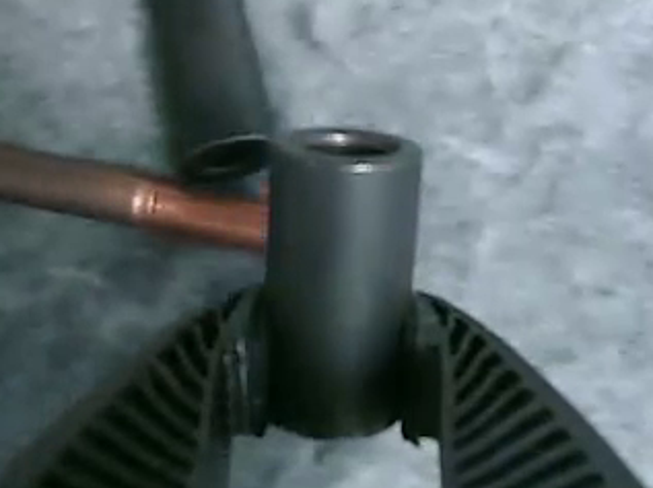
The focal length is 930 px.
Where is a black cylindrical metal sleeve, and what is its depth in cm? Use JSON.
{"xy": [347, 186], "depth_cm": 11.1}
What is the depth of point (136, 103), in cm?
17.2
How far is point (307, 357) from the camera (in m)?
0.117
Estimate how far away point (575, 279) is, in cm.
15.9
